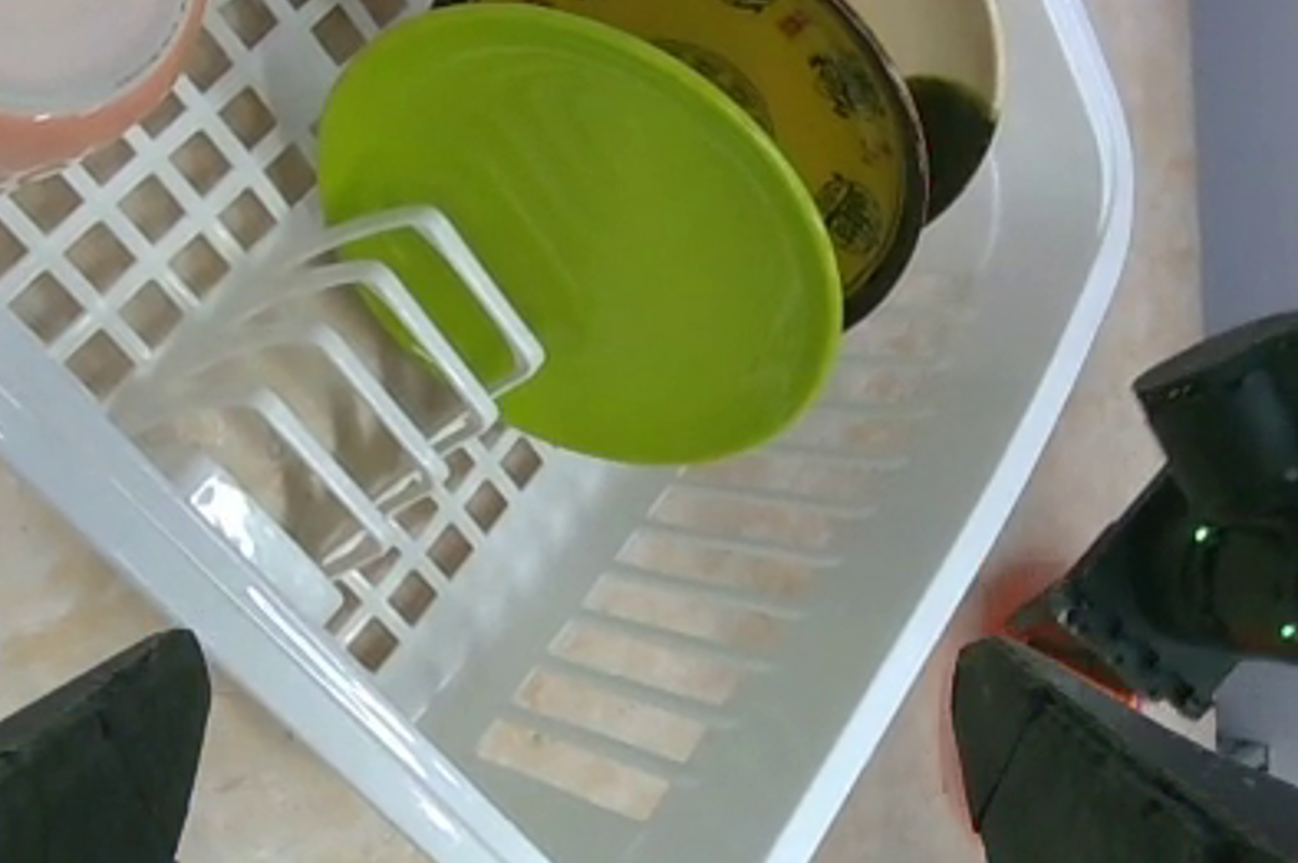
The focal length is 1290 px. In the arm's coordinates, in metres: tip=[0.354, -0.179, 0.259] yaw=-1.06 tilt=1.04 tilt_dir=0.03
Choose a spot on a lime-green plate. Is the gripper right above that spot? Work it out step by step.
Lime-green plate: pixel (627, 205)
Where the gripper would land: (243, 617)
Gap right in the picture ≈ 0.117 m
Gap up in the picture ≈ 0.096 m
Picture right, in the arm's axes = (cos(yaw), sin(yaw)) = (cos(-1.06), sin(-1.06)) = (0.489, -0.872)
Picture up, in the arm's axes = (-sin(yaw), cos(yaw)) = (0.872, 0.489)
Move = gap right × picture right + gap up × picture up = 0.117 × (0.489, -0.872) + 0.096 × (0.872, 0.489) = (0.141, -0.055) m
Goal = tip + move = (0.354, -0.179) + (0.141, -0.055) = (0.495, -0.234) m
Distance to move = √(0.141² + (-0.055)²) = 0.151 m
Lined up (within 0.02 m)? 0.151 ≥ 0.02, so no
